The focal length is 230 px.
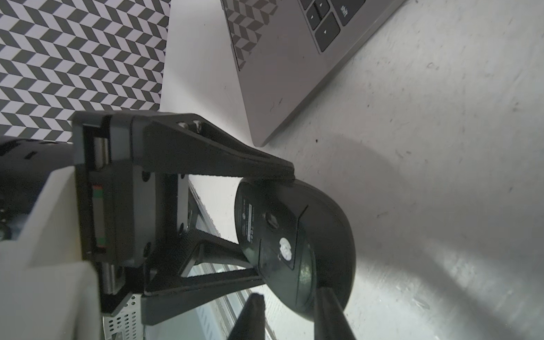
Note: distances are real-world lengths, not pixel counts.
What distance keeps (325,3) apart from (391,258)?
144 mm

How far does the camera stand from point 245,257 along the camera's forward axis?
0.529 ft

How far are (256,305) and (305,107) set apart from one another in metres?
0.123

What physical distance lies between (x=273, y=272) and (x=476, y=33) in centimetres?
13.6

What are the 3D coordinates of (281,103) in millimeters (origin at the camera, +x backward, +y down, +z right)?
(-179, -48, 8)

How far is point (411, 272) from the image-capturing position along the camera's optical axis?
115mm

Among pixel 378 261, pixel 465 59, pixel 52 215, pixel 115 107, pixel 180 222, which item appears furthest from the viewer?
pixel 115 107

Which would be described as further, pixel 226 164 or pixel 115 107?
pixel 115 107

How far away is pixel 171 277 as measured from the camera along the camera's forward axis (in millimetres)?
134

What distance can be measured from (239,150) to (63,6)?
528mm

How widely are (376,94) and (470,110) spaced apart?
0.040 metres

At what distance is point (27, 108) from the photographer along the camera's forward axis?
1.487ft

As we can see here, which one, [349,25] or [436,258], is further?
[349,25]

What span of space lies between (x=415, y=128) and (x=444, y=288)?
67 mm

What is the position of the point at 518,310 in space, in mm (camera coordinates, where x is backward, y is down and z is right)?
(-88, 47, 89)

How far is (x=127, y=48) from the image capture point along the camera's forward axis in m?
0.488

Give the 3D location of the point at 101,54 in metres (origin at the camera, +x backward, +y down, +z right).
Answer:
(-0.471, -0.228, -0.361)

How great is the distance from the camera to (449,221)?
0.103 meters

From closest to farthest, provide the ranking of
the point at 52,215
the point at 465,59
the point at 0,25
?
the point at 52,215, the point at 465,59, the point at 0,25

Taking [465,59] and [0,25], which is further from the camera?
[0,25]

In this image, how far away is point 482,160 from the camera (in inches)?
3.73

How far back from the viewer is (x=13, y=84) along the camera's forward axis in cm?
42.5

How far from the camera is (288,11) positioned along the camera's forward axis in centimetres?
17.4
